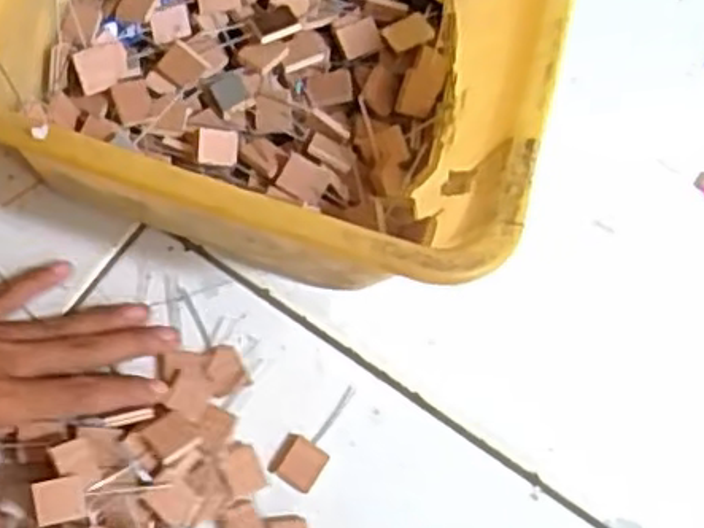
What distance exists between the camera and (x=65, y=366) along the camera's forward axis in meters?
0.46

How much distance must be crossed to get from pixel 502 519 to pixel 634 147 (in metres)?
0.24

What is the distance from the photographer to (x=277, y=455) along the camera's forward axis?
1.606ft

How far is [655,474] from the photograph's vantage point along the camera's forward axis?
1.783 feet

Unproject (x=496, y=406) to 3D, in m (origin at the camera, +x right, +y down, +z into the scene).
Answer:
(0.072, 0.076, 0.536)

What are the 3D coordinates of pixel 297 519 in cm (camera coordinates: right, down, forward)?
(-2.9, 12.8, 48.0)

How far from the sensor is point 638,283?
58.5 cm

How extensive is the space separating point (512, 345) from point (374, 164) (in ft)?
0.41

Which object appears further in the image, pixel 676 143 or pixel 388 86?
pixel 676 143

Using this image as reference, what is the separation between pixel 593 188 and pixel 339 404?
0.675ft

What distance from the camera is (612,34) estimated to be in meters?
0.65

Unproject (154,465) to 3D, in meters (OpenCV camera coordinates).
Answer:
(-0.097, 0.099, 0.452)

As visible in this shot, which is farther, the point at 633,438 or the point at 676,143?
the point at 676,143

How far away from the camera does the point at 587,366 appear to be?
558 millimetres

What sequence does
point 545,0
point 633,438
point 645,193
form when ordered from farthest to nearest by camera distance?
point 645,193 > point 633,438 > point 545,0

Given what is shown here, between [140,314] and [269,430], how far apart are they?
0.09 meters

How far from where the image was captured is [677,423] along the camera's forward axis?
55.8cm

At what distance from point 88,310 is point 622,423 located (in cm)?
29.1

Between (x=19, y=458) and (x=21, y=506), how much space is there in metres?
0.02

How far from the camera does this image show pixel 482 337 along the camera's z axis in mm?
551

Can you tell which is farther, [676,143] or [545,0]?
[676,143]

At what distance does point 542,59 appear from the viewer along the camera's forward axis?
47.1 centimetres

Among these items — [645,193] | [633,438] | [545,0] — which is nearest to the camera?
[545,0]
